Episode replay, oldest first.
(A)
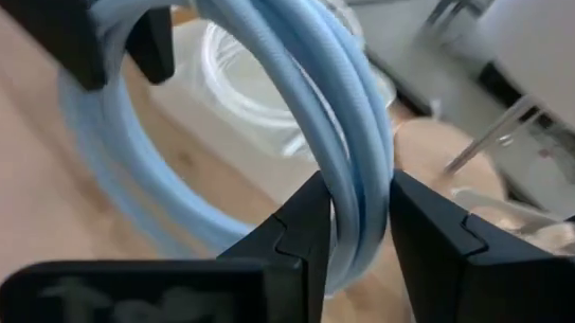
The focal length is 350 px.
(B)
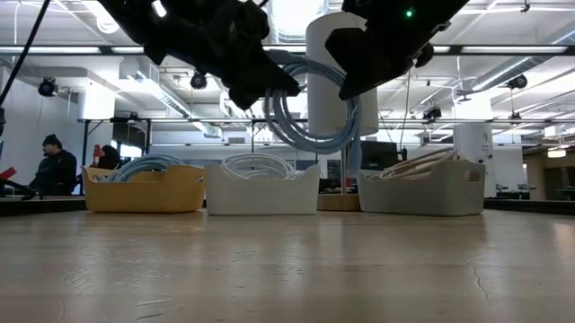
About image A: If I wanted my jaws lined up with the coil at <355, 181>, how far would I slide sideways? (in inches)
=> left by 0.2
